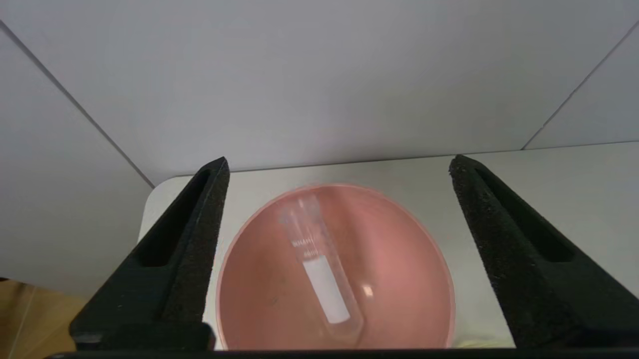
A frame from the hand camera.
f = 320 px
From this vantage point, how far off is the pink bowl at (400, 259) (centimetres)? 24.1
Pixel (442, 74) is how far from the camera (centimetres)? 23.8
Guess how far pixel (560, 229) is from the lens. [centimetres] 30.1
